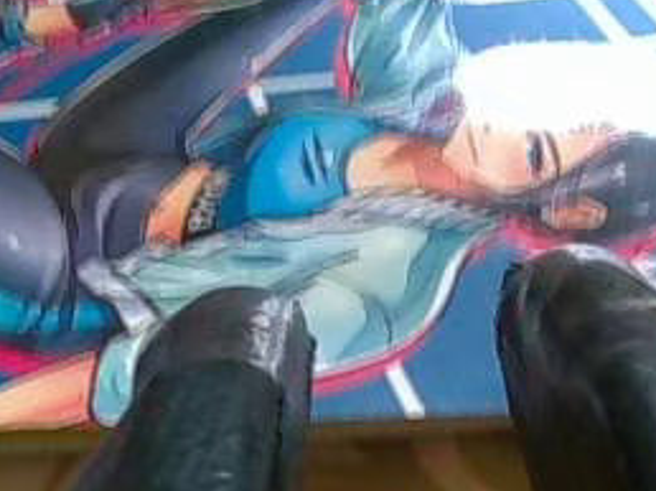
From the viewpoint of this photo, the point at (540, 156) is 19.9cm away.
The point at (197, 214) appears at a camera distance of 20.0cm.
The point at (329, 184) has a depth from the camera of 20.1cm.
